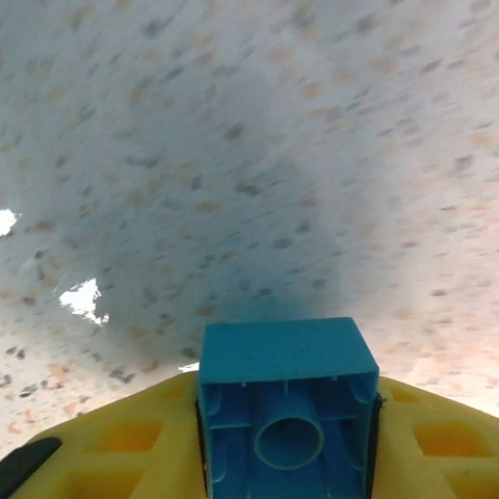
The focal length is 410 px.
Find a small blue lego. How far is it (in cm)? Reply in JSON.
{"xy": [288, 399], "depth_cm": 7.4}
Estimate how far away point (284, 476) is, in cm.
7.9
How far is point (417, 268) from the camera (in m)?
0.11
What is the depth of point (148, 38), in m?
0.08
